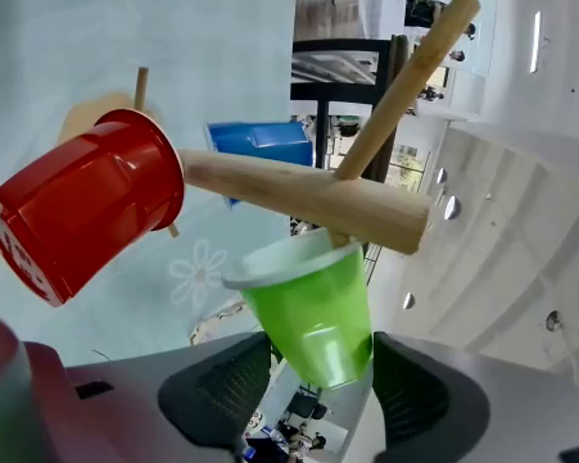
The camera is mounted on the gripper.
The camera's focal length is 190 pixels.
how much further is the surface at (308, 58) than the wooden peg seen at (313, 199) from the cam
(Unit: millimetres) 440mm
Range to the surface at (270, 278) (millimetres)? 70mm
dist the surface at (308, 58) to the wooden peg seen at (313, 199) (millimetres)? 706mm
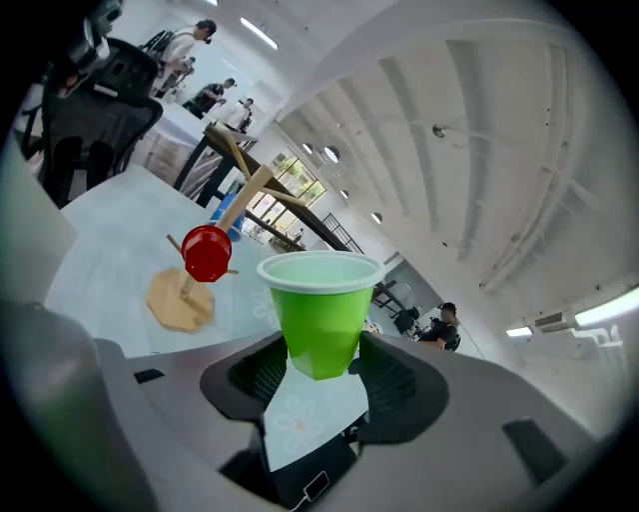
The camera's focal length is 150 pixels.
how much further is the surface at (433, 142) than the bright green plastic cup seen at (319, 311) from the cam
(Unit: millimetres) 2211mm
Range to the surface at (355, 136) (millimetres)? 3829mm
dist the surface at (400, 285) to the bright green plastic cup seen at (319, 311) (millimetres)? 6026mm
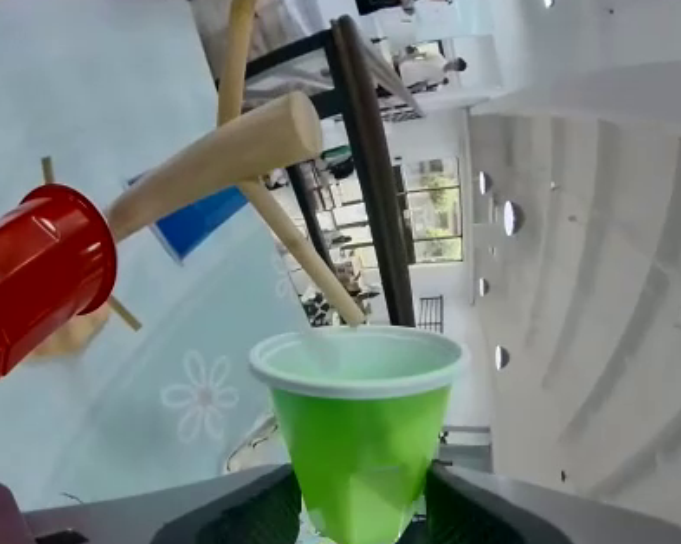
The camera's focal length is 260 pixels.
how much further is the surface at (567, 193) than the surface at (196, 449) from the cam
(Unit: millimetres) 3081mm
Range to the surface at (191, 167) (millimetres)? 94mm
dist the surface at (279, 494) to the surface at (369, 127) (millimetres)? 665mm
